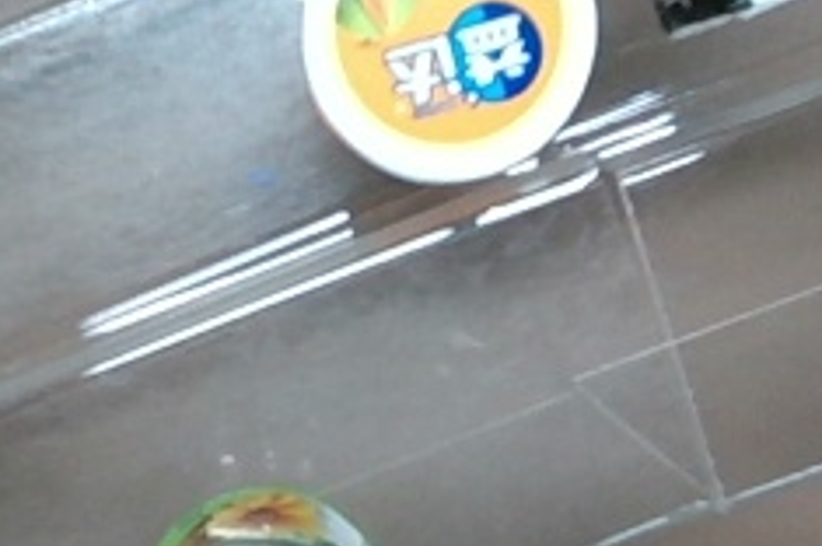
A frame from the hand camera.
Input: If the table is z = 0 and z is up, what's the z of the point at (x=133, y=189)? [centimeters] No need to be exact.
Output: 0 centimeters
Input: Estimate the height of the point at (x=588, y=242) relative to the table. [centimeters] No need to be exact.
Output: 15 centimeters
